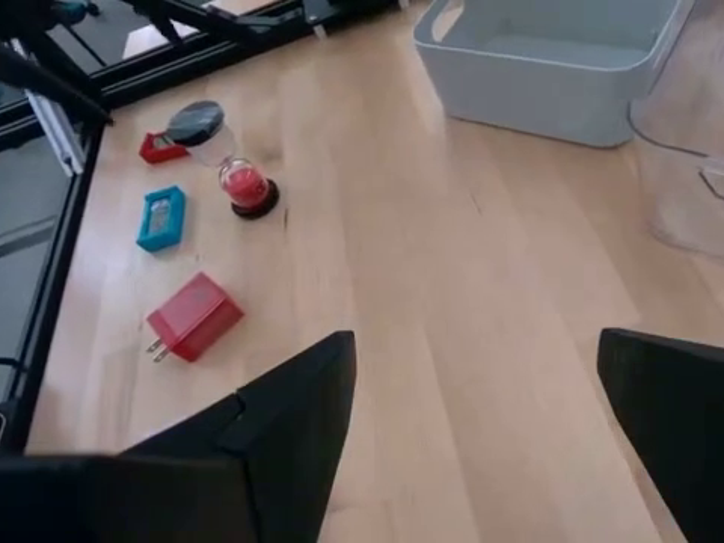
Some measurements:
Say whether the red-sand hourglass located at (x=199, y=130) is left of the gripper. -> Yes
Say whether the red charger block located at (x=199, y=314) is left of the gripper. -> Yes
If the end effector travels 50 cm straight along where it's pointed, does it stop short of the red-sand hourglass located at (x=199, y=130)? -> No
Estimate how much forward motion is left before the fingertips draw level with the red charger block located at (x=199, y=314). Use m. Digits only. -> 0.243
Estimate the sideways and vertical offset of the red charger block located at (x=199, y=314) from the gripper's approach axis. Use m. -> left by 0.192 and down by 0.108
